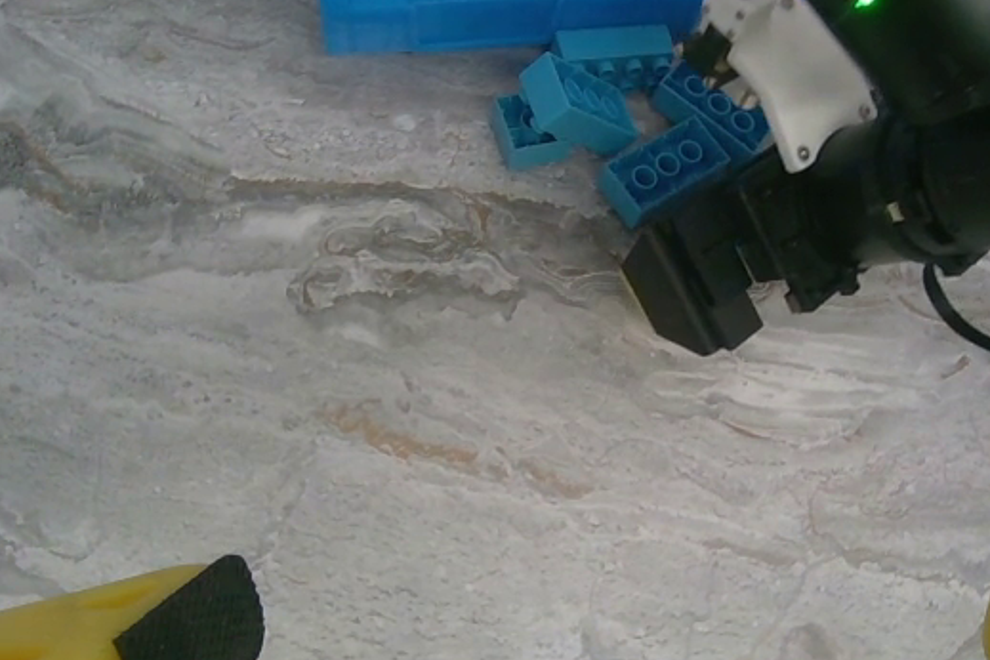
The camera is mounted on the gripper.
Straight-line distance from the fingertips of the gripper to the light blue lego located at (580, 107): greater than 0.13 meters? Write 1 for yes and 0 for no.
1
On which side of the gripper does the light blue brick located at (653, 178) appear in the picture, right or left?
right
Would a 0.7 meters advance of the gripper push its fingertips past the spot where they're even with the light blue brick located at (653, 178)? Write 1 for yes and 0 for no.
1
